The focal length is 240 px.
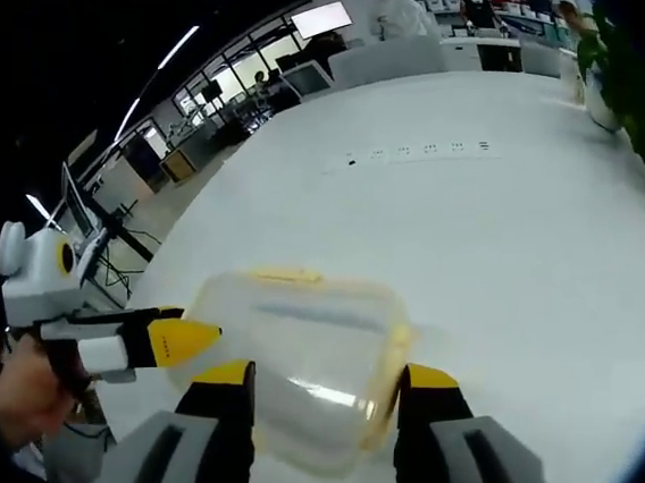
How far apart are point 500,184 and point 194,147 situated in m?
5.24

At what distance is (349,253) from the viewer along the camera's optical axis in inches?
9.64

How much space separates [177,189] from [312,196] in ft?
16.24

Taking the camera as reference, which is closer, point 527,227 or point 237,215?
point 527,227

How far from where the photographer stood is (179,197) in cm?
369.2

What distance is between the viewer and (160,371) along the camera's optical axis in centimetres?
24.1

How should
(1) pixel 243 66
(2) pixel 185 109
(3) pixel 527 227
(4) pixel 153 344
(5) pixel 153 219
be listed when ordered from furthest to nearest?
(2) pixel 185 109 → (1) pixel 243 66 → (5) pixel 153 219 → (3) pixel 527 227 → (4) pixel 153 344

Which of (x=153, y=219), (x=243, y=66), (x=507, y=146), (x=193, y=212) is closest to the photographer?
(x=507, y=146)

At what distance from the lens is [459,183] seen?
243 millimetres

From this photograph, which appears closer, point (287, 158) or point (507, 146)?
point (507, 146)

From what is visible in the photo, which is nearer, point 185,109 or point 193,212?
point 193,212

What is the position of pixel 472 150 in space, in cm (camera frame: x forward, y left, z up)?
(27.1, -21.1, 13.1)

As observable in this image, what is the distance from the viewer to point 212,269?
1.100 ft

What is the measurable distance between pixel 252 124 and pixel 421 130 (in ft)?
17.00

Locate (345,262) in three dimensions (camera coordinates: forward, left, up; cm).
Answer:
(23.9, -2.3, -2.1)

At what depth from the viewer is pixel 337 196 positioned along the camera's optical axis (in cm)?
31.9

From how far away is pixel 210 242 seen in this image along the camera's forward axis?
0.40 m

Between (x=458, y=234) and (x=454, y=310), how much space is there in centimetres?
7.8

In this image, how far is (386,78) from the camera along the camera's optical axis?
0.71 m

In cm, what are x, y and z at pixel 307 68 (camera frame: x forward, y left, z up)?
(150.2, 11.9, 135.2)

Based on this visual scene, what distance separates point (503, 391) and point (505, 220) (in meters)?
0.16

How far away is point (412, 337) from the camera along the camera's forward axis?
0.16m

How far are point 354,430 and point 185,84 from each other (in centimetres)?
698.1
